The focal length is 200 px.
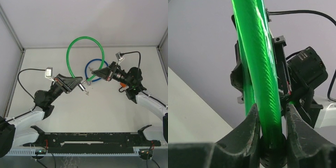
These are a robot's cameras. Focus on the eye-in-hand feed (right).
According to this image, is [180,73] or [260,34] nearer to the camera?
[260,34]

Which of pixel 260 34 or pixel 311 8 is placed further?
pixel 311 8

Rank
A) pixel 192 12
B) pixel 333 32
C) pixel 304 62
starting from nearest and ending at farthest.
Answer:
1. pixel 304 62
2. pixel 333 32
3. pixel 192 12

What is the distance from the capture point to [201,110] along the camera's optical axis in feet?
2.404

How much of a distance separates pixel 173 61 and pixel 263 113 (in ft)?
2.714

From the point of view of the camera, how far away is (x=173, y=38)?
84.3cm

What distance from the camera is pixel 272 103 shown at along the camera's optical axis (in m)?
0.102

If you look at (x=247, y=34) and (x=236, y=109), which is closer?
(x=247, y=34)

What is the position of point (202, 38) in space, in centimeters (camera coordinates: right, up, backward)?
(-19.7, 18.2, -82.3)

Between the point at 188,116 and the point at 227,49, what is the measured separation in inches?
12.26

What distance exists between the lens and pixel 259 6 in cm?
9.1

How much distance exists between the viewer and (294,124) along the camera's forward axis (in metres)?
0.098

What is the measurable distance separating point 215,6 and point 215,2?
1.7 cm

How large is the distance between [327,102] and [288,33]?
434mm

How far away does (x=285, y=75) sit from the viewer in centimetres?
27.4

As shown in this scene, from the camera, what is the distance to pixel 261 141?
99 millimetres

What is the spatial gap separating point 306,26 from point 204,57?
430 mm

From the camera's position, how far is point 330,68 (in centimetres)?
75.0

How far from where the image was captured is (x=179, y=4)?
82.0 cm

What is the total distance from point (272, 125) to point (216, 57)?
74.6cm

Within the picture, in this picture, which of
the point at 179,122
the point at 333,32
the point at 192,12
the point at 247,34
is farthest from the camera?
the point at 192,12

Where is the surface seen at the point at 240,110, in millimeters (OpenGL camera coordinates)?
(-45, -113, -836)

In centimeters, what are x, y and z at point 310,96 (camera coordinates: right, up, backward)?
(11.2, -2.4, -36.4)
